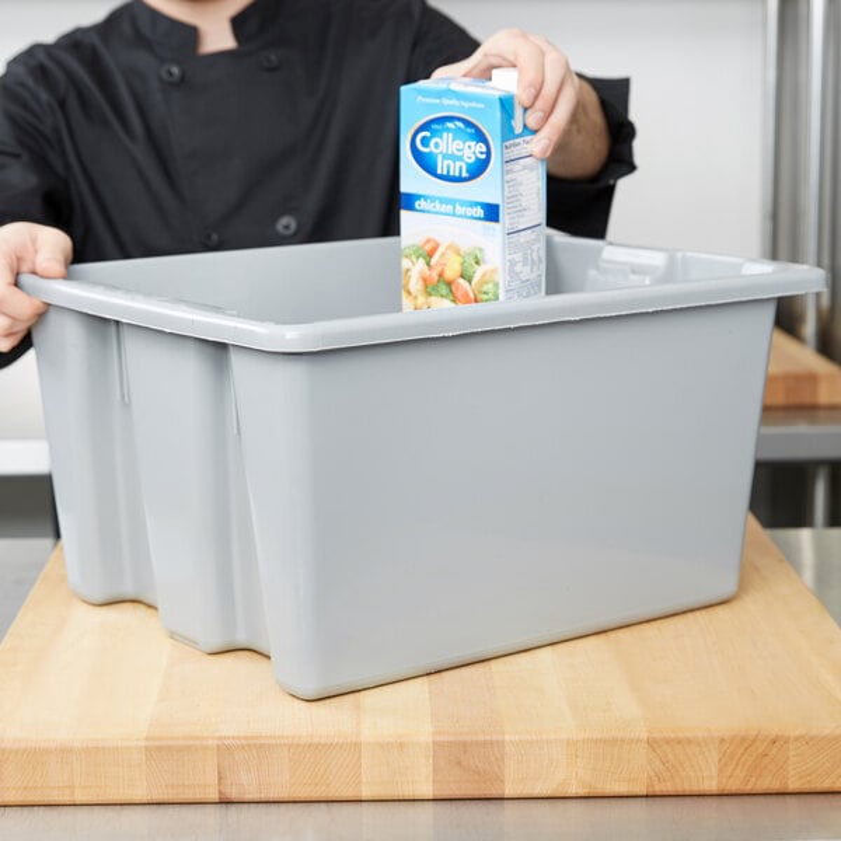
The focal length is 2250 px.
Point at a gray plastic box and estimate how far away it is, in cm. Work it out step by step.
Position in the image: (401, 446)
Opposite edges: (53, 457), (754, 440)
Apparent size = sqrt((754 - 53)**2 + (457 - 440)**2) = 701 px
Real size ~ 52.0 cm
Depth = focal length * real size / apparent size = 2250 * 52.0 / 701 = 166.9 cm
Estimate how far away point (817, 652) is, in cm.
171.6
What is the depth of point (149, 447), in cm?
170.7
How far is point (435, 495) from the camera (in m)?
1.61
